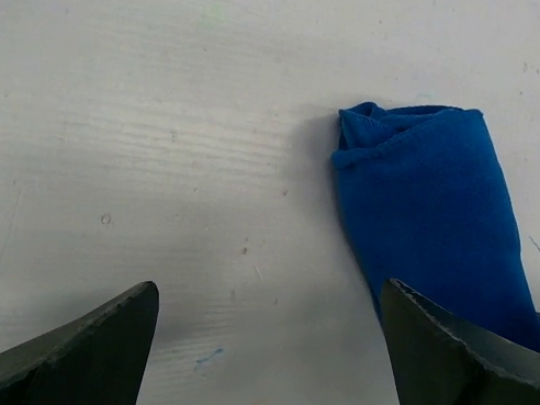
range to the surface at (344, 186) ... 21.5 cm
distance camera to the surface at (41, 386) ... 7.8 cm
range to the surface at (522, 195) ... 30.4 cm
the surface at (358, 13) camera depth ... 24.1 cm
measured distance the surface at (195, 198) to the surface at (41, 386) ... 12.8 cm
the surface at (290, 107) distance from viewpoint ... 22.2 cm
